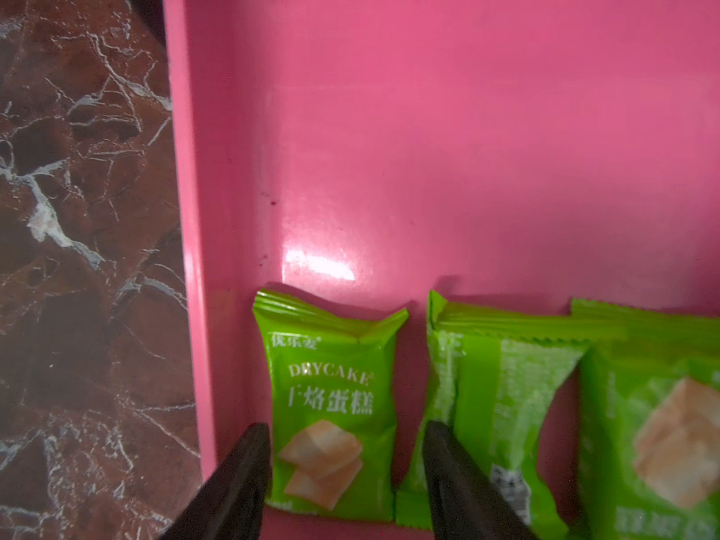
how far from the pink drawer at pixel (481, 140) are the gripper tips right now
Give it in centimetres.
9.6 centimetres
